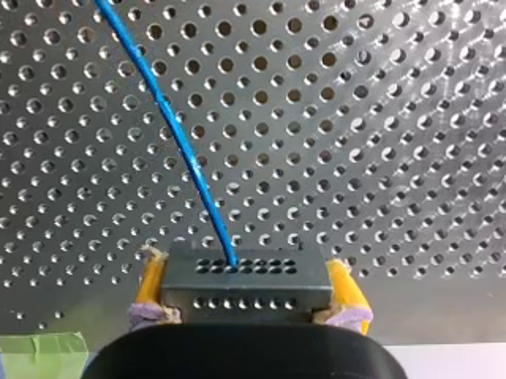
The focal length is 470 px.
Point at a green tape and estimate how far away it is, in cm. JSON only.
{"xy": [46, 356], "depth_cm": 38.3}
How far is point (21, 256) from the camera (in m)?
0.34
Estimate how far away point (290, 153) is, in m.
0.31
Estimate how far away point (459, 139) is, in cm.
29.9
